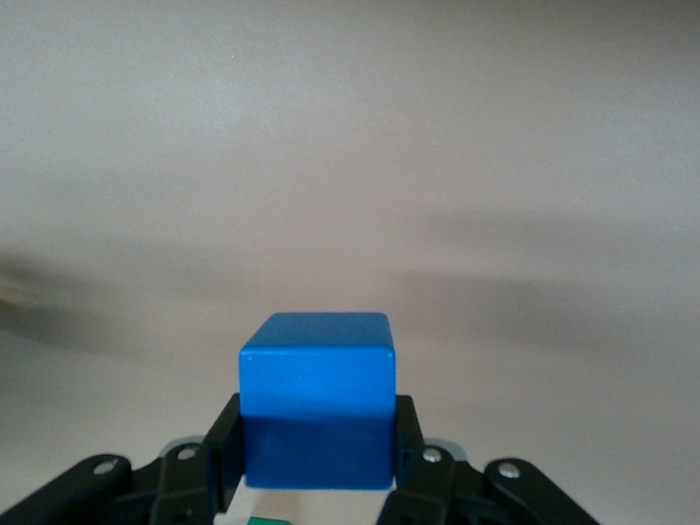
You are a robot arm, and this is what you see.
what depth is the blue block at <317, 406> at
Looks like 5.4 in.
Distance from camera to the spot at <535, 190>: does it exceed 6.3 in?
Yes
the spot at <576, 264> further from lens than the spot at <407, 426>
Yes
What distance separates the spot at <148, 375> from the camera?
Somewhere near 18.4 in.
What depth would a depth sensor at the camera report for the spot at <30, 393>?
Looks like 19.2 in.
need distance the spot at <407, 426> to the blue block at <317, 406>
It's about 1.2 in.
If I drew a straight line from the spot at <605, 331> to the spot at <576, 264>, how long would it be?
roughly 3.0 in
